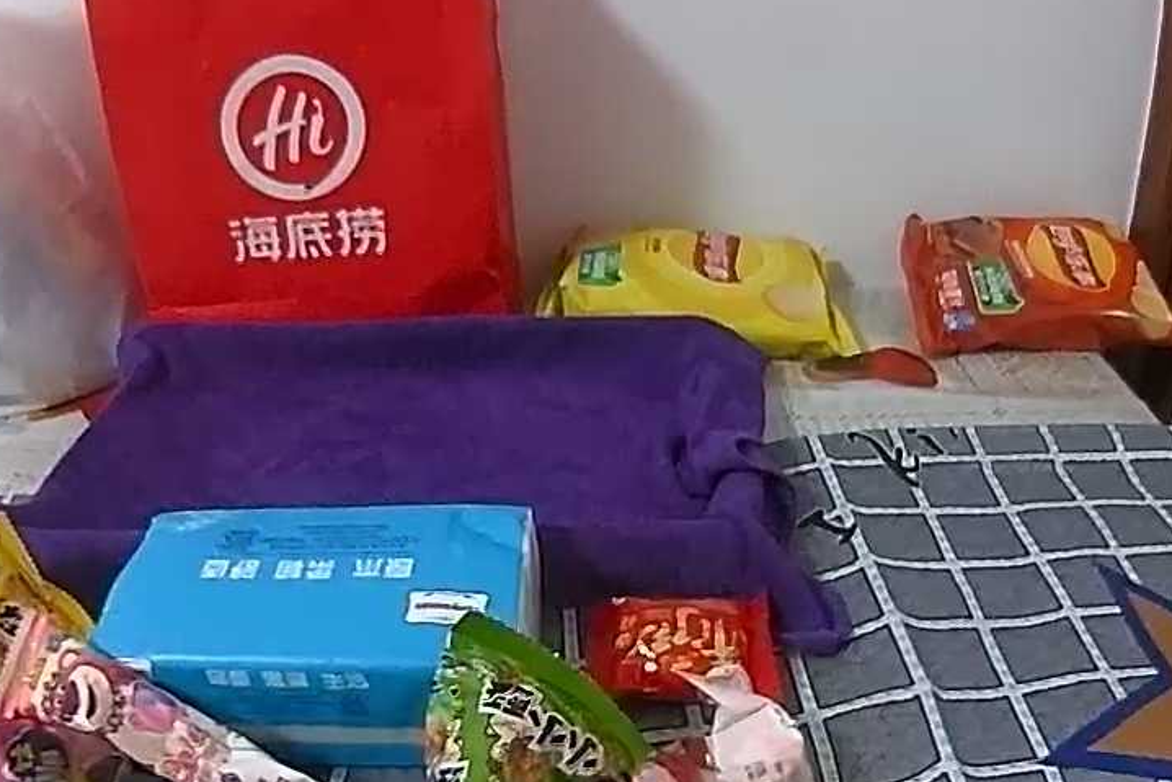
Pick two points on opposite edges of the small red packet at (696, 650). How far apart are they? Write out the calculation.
True size ≈ 7.4 cm
Edges: (581, 650), (779, 650)
Size in the image = 779 - 581 = 198 px
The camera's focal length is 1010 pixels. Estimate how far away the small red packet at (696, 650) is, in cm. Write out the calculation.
Distance = focal length * true size / size in the image = 1010 * 7.4 / 198 = 37.7 cm
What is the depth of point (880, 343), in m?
0.62
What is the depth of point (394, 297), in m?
0.57
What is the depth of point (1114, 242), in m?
0.62
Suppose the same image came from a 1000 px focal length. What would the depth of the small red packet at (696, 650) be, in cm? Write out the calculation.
Distance = focal length * true size / size in the image = 1000 * 7.4 / 198 = 37.4 cm
